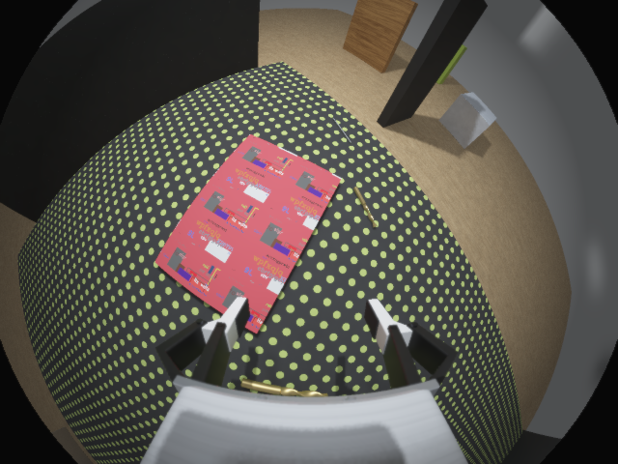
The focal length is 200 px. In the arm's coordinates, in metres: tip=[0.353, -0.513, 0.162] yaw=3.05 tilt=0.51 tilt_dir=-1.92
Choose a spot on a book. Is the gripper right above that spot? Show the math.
Book: pixel (248, 227)
Where the gripper would land: (297, 304)
Offset right in the image ≈ -0.062 m
Offset up in the image ≈ 0.089 m
Image right, in the arm's axes = (cos(yaw), sin(yaw)) = (cos(3.05), sin(3.05)) = (-0.996, 0.091)
Image up, in the arm's axes = (-sin(yaw), cos(yaw)) = (-0.091, -0.996)
Move = offset right × image right + offset up × image up = -0.062 × (-0.996, 0.091) + 0.089 × (-0.091, -0.996) = (0.054, -0.094) m
New position = tip + move = (0.353, -0.513) + (0.054, -0.094) = (0.407, -0.607) m
Length of the move = √(0.054² + (-0.094)²) = 0.108 m
Lined up (within 0.02 m)? 0.108 ≥ 0.02, so no
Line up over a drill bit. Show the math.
Drill bit: pixel (278, 390)
Where the gripper would land: (297, 304)
Offset right in the image ≈ -0.021 m
Offset up in the image ≈ -0.108 m
Image right, in the arm's axes = (cos(yaw), sin(yaw)) = (cos(3.05), sin(3.05)) = (-0.996, 0.091)
Image up, in the arm's axes = (-sin(yaw), cos(yaw)) = (-0.091, -0.996)
Move = offset right × image right + offset up × image up = -0.021 × (-0.996, 0.091) + (-0.108) × (-0.091, -0.996) = (0.031, 0.106) m
New position = tip + move = (0.353, -0.513) + (0.031, 0.106) = (0.384, -0.407) m
Length of the move = √(0.031² + 0.106²) = 0.110 m
Lined up before the move (within 0.02 m)? 0.110 ≥ 0.02, so no
